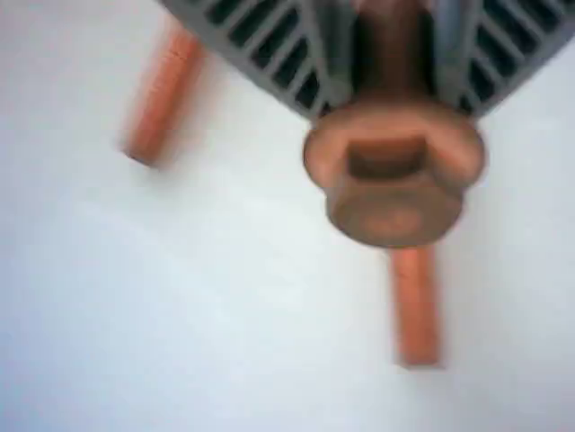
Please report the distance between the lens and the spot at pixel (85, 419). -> Around 0.205 m
